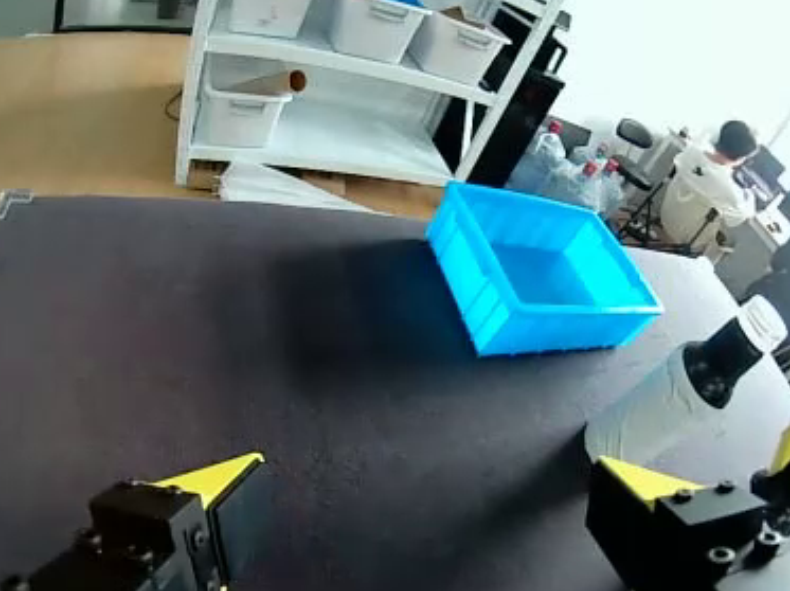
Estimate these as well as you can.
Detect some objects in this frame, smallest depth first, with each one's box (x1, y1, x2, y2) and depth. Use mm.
- white bottle: [585, 297, 786, 464], 288 mm
- blue plastic bin: [428, 182, 663, 356], 506 mm
- white metal shelf: [205, 13, 496, 106], 1217 mm
- brown cardboard tube: [229, 70, 307, 95], 1323 mm
- white storage bin: [195, 76, 292, 148], 1334 mm
- white storage bin: [411, 13, 510, 85], 1357 mm
- white metal shelf: [193, 97, 451, 186], 1674 mm
- white bottle: [506, 121, 565, 195], 1979 mm
- computer monitor: [741, 146, 786, 195], 2193 mm

